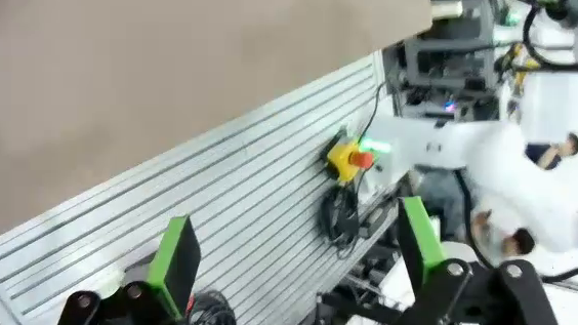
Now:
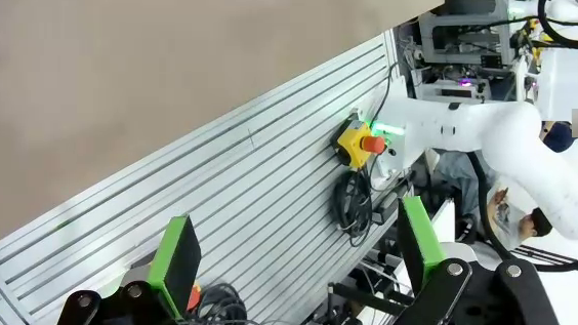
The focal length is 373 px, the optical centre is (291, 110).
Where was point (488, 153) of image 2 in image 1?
[473, 170]
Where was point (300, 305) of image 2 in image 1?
[288, 315]
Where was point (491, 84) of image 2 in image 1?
[474, 108]
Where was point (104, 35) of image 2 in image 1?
[117, 38]
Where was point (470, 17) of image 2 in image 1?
[455, 42]
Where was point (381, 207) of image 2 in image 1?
[368, 222]
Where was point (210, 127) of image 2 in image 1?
[206, 137]
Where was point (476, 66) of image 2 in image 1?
[459, 89]
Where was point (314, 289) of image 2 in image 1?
[301, 300]
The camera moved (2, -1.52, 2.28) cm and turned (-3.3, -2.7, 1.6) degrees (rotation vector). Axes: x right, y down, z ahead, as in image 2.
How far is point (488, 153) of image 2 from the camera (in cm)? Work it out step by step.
In image 1: (473, 170)
Lens distortion: too large to triangulate
Depth ≈ 72.3 cm
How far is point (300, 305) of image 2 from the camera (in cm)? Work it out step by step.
In image 1: (288, 315)
Lens distortion: too large to triangulate
Depth ≈ 81.1 cm
